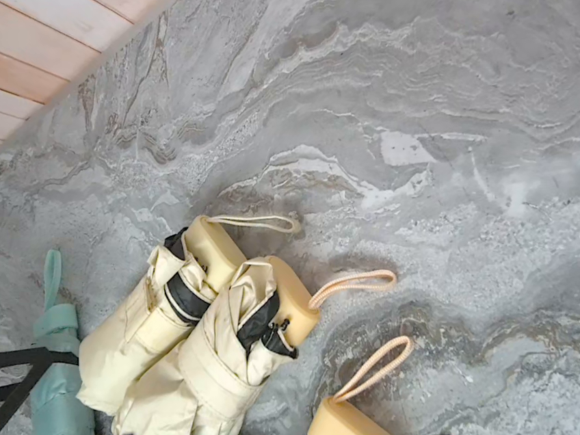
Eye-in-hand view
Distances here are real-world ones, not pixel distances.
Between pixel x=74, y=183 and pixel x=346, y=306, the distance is 37cm.
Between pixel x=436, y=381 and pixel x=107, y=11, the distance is 45cm.
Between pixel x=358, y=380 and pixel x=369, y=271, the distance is 6cm.
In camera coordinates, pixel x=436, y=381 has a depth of 26cm.
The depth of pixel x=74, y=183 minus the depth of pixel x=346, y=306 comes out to 22cm.
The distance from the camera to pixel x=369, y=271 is 29cm.
